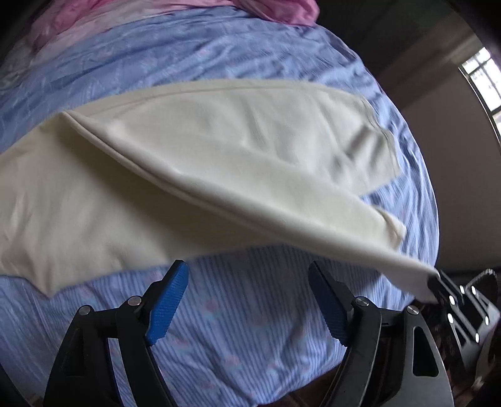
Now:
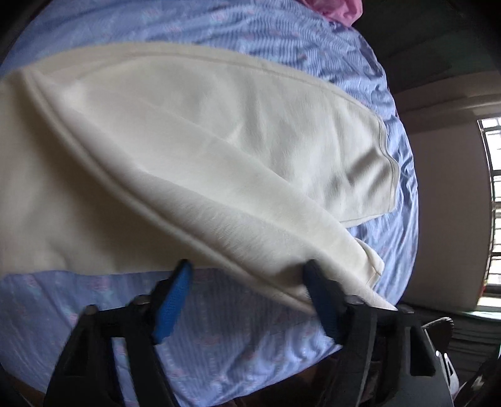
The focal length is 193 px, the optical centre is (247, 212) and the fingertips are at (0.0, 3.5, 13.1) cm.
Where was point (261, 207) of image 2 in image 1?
[279, 187]
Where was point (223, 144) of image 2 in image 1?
[236, 148]
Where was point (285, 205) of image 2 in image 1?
[298, 185]
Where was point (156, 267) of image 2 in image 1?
[203, 250]
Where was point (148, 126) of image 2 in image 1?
[177, 144]
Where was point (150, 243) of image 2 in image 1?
[196, 230]
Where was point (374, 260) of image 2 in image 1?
[394, 223]
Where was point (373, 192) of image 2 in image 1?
[374, 162]
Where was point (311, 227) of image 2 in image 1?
[324, 200]
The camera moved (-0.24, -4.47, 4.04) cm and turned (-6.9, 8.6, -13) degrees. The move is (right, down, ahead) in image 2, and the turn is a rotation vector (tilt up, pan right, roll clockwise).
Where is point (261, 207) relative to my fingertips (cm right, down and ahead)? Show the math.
Match in image 1: (279, 187)
Lens distortion: small
With the camera's turn undone = (279, 187) rotated by (6.9, -8.6, 13) degrees = (258, 168)
Disparity in y = 168 − 207 = -39 px
Pixels from centre = 168 − 212 = -44 px
Depth = (focal length × move down − pixels from centre × move ahead) ÷ disparity = (193 × (-4.47) − (-44) × 4.04) ÷ (-39) = (-862.71 − (-177.76)) ÷ (-39) = -684.95 ÷ (-39) = 17.6 cm
Right of the camera = (x − centre x) × depth ÷ focal length = (261 − 247) × 17.6 ÷ 193 = 1.3 cm
Down from the camera = (y − centre y) × depth ÷ focal length = (207 − 212) × 17.6 ÷ 193 = -0.5 cm
From the fingertips = (right, down, depth) − fingertips = (1.3, -0.5, 17.6) − (0.0, 3.5, 13.1) = (1.3, -4.0, 4.5) cm
Is that point where the fingertips would close? no
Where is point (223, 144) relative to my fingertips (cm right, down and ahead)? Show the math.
Match in image 1: (236, 148)
Lens distortion: small
With the camera's turn undone = (236, 148) rotated by (6.9, -8.6, 13) degrees = (224, 116)
Disparity in y = 116 − 144 = -28 px
Pixels from centre = 116 − 212 = -96 px
Depth = (focal length × move down − pixels from centre × move ahead) ÷ disparity = (193 × (-4.47) − (-96) × 4.04) ÷ (-28) = (-862.71 − (-387.84)) ÷ (-28) = -474.87 ÷ (-28) = 17.0 cm
Right of the camera ≈ -2.3 cm
Down from the camera ≈ -6.3 cm
From the fingertips = (right, down, depth) − fingertips = (-2.3, -6.3, 17.0) − (0.0, 3.5, 13.1) = (-2.3, -9.8, 3.9) cm
Is that point where the fingertips would close? no
